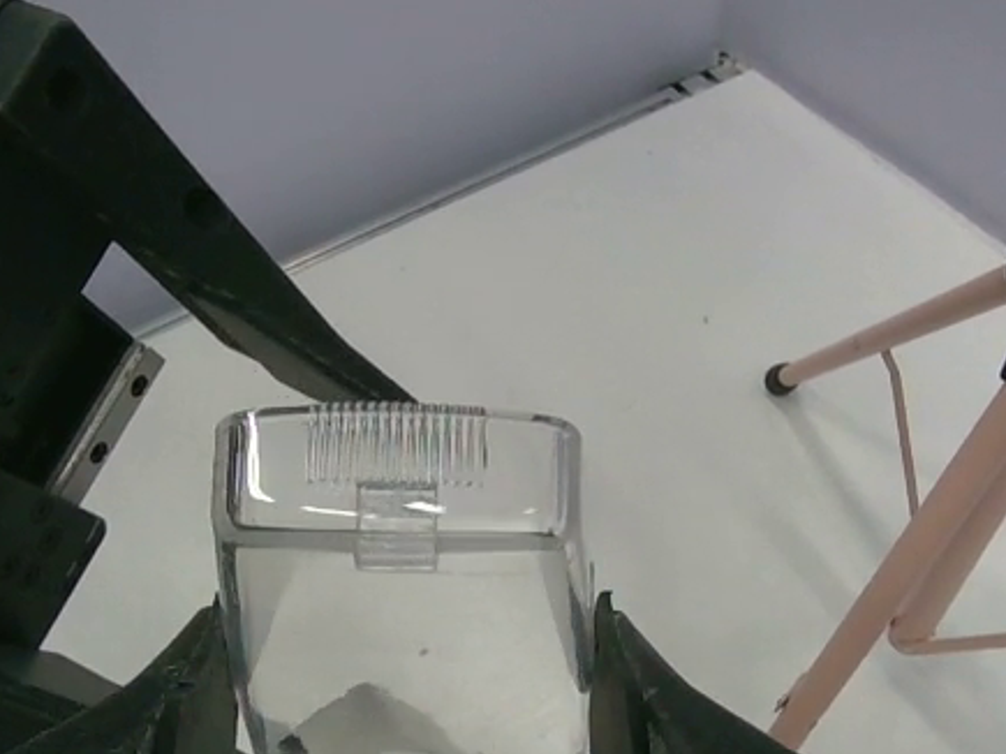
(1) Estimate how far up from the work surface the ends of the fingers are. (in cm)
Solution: approximately 34.8 cm
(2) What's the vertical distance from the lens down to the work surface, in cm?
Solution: approximately 48.1 cm
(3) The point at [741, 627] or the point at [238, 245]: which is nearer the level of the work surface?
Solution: the point at [741, 627]
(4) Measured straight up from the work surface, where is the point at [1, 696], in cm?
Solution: approximately 33.2 cm
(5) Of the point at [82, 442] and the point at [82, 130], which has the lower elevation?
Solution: the point at [82, 442]
